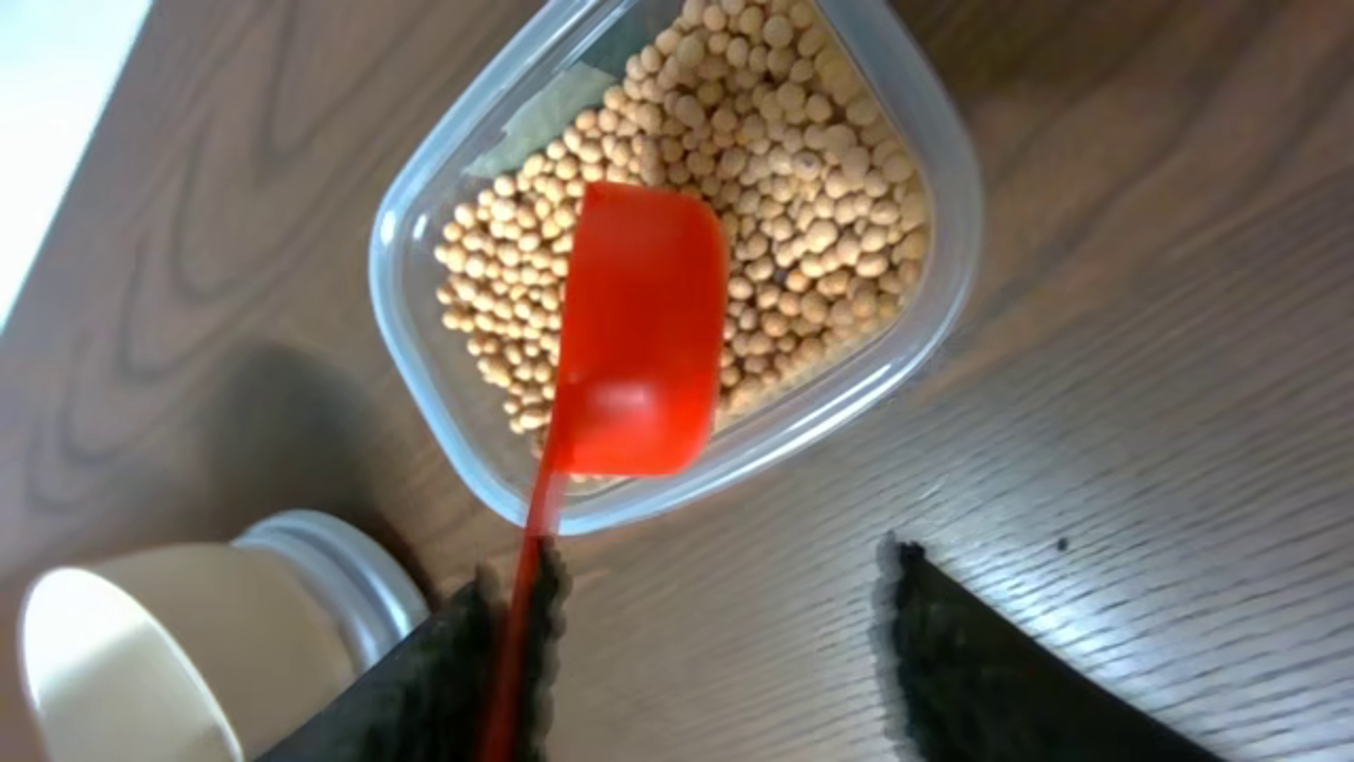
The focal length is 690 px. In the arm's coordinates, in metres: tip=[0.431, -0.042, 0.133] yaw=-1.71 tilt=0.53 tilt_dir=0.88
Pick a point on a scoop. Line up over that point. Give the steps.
Scoop: at (637, 379)
Going straight down, the gripper lands at: (869, 421)
Error right in the image ≈ -0.022 m
Error up in the image ≈ 0.029 m
Image right, in the arm's axes = (cos(yaw), sin(yaw)) = (cos(-1.71), sin(-1.71)) = (-0.139, -0.990)
Image up, in the arm's axes = (-sin(yaw), cos(yaw)) = (0.990, -0.139)
Move = error right · image right + error up · image up = -0.022 · (-0.139, -0.990) + 0.029 · (0.990, -0.139) = (0.032, 0.018) m
Goal = tip + move = (0.431, -0.042) + (0.032, 0.018) = (0.463, -0.024) m
Distance to move = √(0.032² + 0.018²) = 0.037 m
Lined up before the move (within 0.02 m)? 0.037 ≥ 0.02, so no
